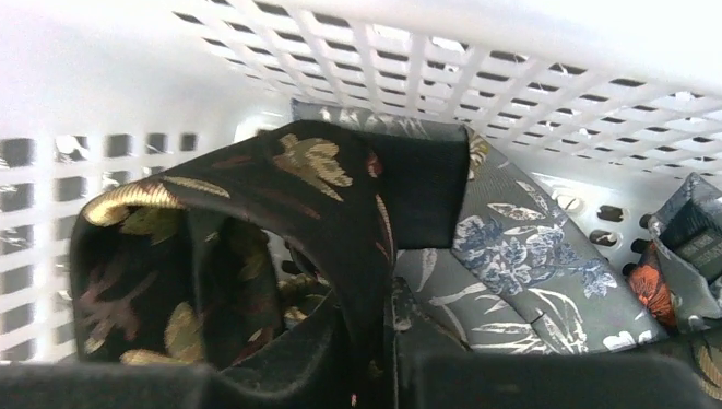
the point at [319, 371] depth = 7.4 cm
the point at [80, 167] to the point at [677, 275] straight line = 16.9 cm
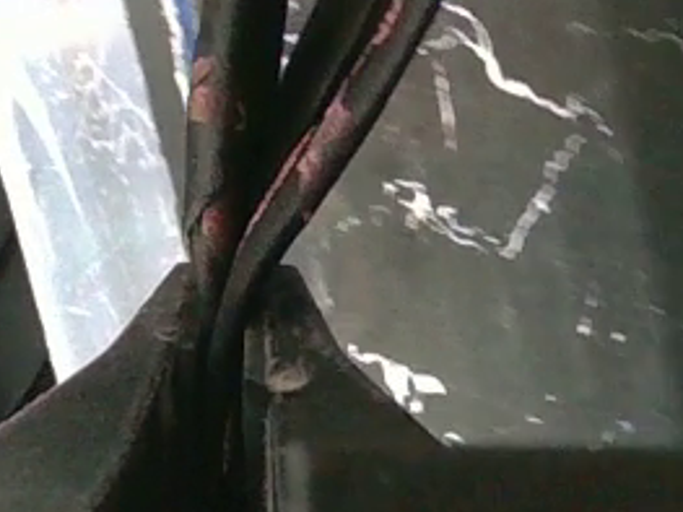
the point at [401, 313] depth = 25.3 cm
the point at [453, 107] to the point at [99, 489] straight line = 14.3 cm
